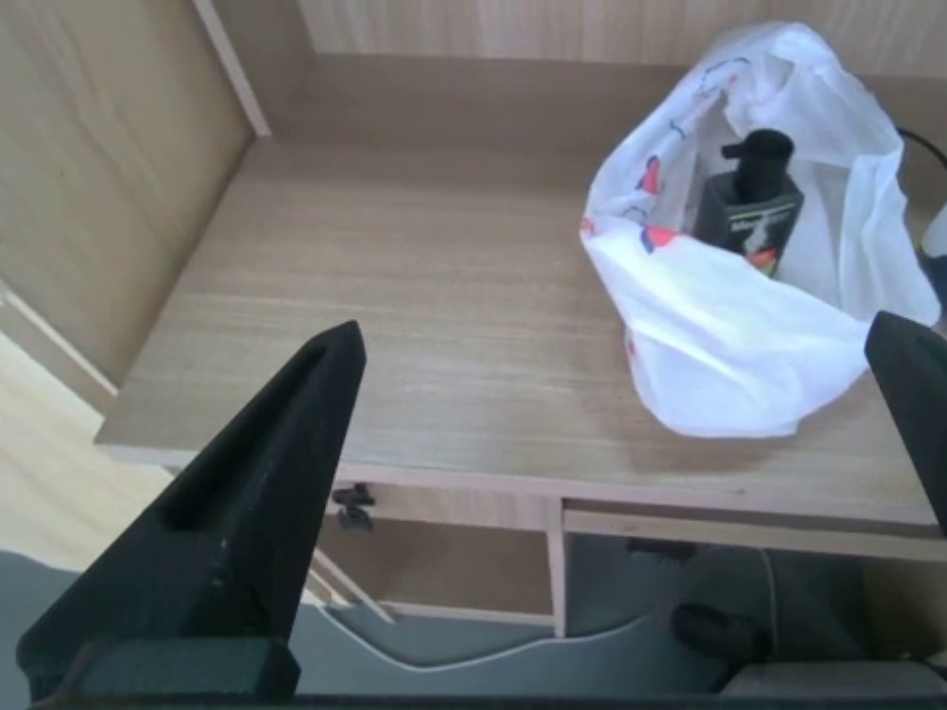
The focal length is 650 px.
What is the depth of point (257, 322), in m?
0.481
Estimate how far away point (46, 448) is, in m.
0.551
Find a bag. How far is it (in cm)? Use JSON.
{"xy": [742, 338], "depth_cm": 37.4}
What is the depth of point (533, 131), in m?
0.608
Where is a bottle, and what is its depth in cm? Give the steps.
Location: (752, 196)
Edge pixels: (713, 177), (797, 213)
Size in the image = sqrt((797 - 713)^2 + (213 - 177)^2) = 91 px
True size ≈ 6.1 cm
Depth = focal length * true size / size in the image = 650 * 6.1 / 91 = 43.6 cm
